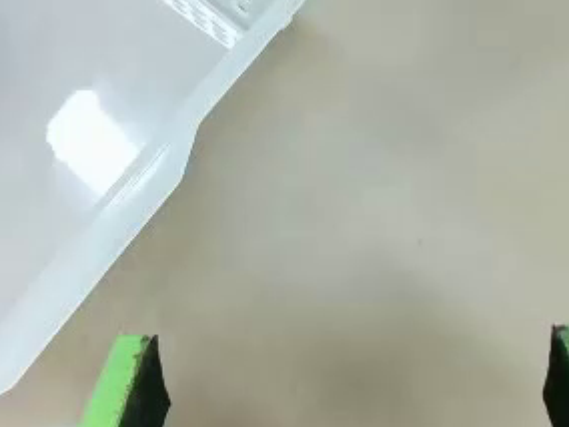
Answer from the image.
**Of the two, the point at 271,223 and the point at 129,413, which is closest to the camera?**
point at 129,413

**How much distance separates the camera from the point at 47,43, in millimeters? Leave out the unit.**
258

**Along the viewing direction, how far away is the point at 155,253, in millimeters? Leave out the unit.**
258

